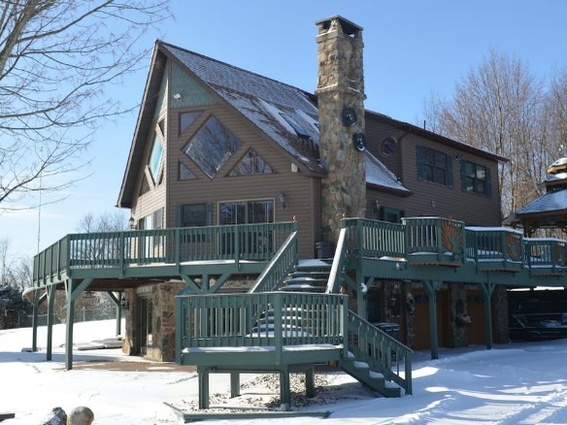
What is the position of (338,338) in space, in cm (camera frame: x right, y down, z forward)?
(105, 240, 1391)

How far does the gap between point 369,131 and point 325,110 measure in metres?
5.10

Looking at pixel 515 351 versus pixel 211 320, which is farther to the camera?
pixel 515 351

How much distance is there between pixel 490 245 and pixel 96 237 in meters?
11.9

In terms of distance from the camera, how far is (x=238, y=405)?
13.7 metres

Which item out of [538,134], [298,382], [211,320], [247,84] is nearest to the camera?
[211,320]

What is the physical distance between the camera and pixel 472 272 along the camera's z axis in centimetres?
2191

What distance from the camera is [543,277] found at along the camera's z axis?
26272 mm

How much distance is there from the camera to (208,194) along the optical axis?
22722mm

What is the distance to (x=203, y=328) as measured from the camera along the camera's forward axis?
1321 centimetres

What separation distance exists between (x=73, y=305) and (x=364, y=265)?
9135mm

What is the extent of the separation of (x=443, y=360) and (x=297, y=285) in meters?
4.87

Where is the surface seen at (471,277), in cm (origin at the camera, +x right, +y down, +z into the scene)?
(567, 198, 2188)

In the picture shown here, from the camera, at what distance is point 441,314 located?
2663 centimetres

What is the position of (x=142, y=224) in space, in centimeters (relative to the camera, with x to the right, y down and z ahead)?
(-504, 43, 2638)

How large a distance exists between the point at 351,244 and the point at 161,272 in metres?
5.85

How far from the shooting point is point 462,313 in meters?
26.5

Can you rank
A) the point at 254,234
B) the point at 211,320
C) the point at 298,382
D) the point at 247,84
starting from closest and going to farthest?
the point at 211,320, the point at 298,382, the point at 254,234, the point at 247,84

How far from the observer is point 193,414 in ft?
41.1

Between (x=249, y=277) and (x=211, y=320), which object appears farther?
(x=249, y=277)

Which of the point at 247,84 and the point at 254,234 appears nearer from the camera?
the point at 254,234

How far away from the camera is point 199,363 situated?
1306cm

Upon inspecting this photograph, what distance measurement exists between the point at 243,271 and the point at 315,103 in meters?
11.1
